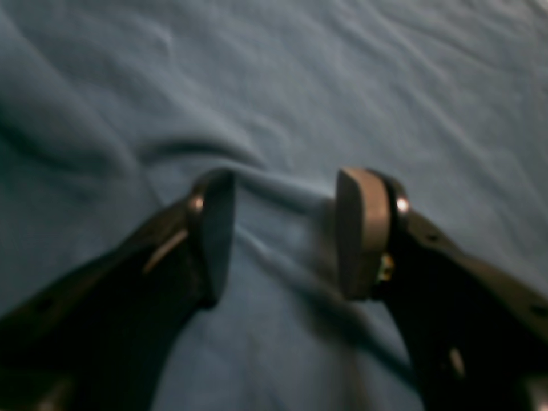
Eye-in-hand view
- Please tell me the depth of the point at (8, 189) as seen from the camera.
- ~0.103 metres
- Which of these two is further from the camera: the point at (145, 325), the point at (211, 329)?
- the point at (211, 329)
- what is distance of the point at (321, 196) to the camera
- ~0.124 metres
